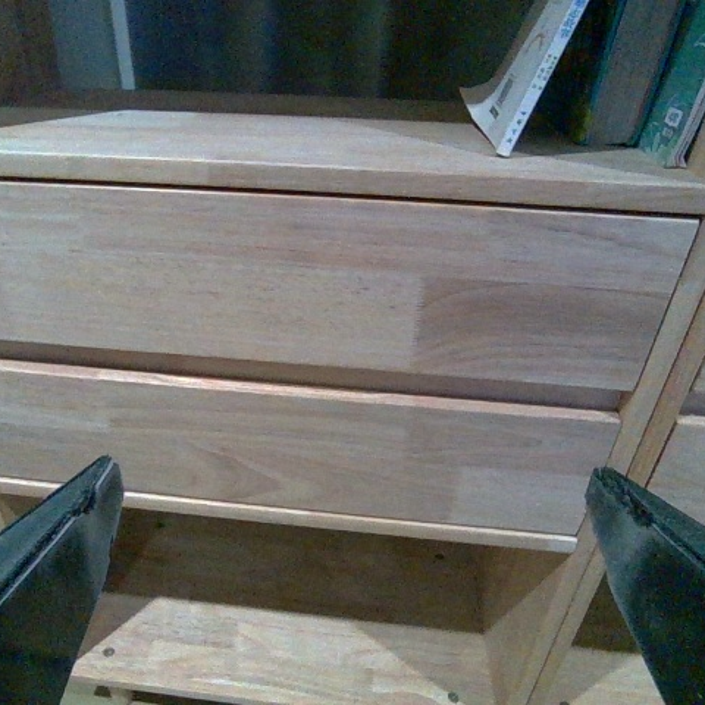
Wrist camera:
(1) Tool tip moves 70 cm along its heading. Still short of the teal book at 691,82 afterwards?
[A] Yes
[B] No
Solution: B
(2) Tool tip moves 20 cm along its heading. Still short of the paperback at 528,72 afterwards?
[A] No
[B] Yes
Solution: B
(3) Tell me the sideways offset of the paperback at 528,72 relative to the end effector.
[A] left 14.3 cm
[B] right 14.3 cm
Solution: B
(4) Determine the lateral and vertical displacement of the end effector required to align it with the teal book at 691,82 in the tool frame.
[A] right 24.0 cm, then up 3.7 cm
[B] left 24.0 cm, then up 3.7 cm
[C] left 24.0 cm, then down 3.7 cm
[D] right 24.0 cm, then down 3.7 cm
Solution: A
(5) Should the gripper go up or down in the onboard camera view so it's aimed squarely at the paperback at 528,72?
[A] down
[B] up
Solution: B
